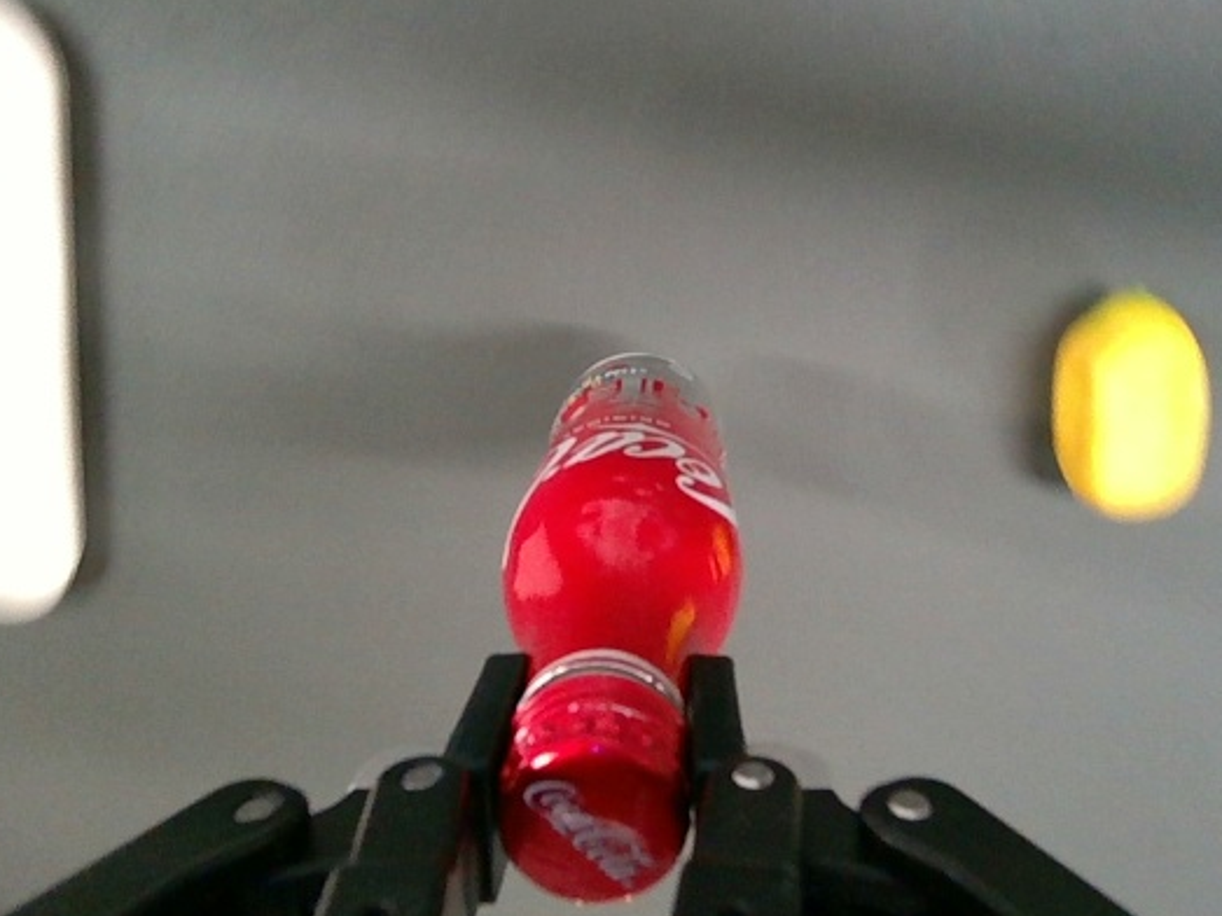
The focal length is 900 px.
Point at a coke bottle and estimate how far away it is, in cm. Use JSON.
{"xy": [618, 550], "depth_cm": 16.3}
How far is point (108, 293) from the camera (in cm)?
37.4
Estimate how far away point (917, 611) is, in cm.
40.5
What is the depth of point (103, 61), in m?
0.347
